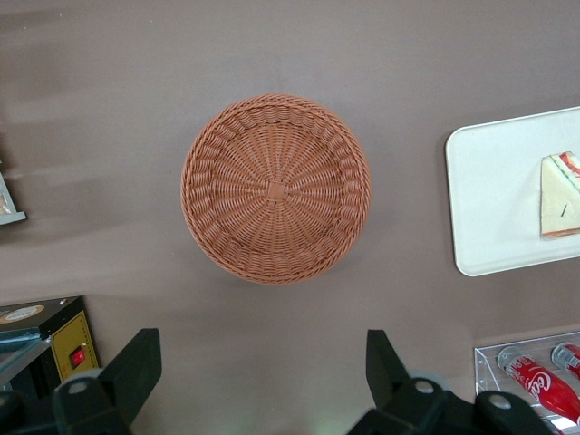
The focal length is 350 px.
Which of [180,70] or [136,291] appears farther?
[136,291]

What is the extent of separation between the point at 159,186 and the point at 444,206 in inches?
19.26

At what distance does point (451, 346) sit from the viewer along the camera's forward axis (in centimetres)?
66.5

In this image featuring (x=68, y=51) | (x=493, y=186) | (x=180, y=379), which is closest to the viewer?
(x=68, y=51)

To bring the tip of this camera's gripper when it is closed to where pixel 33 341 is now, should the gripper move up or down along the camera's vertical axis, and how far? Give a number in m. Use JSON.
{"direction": "down", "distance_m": 0.114}

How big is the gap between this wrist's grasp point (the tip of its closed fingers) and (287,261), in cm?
42.6

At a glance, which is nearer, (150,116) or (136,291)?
(150,116)

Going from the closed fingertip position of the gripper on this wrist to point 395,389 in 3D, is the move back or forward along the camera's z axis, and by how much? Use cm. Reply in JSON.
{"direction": "back", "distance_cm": 5.2}

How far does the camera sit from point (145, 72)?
0.551 m

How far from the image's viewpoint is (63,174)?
575mm

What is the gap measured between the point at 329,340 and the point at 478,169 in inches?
15.89

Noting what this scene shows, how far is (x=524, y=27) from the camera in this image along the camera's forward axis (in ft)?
1.858

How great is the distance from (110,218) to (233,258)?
22.2cm

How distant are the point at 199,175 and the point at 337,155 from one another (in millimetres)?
220

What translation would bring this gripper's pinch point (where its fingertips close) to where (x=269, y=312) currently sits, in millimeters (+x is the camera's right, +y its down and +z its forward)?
(-29, 110, 471)

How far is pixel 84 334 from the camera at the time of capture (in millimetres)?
598

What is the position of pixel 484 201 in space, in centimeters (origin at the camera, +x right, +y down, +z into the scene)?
(33.7, -3.6, 61.5)

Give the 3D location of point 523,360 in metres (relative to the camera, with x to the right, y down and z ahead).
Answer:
(0.428, 0.256, 0.647)

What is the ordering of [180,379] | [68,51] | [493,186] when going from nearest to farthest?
[68,51], [493,186], [180,379]

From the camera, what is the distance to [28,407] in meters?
0.103

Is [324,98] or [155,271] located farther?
[155,271]

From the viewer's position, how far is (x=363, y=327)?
0.649 meters

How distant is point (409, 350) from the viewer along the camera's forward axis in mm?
662

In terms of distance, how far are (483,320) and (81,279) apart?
73.4 centimetres

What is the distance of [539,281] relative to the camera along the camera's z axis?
649mm

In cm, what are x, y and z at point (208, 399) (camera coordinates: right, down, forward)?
(-15.8, 33.4, 66.1)

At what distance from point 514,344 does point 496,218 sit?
0.251m
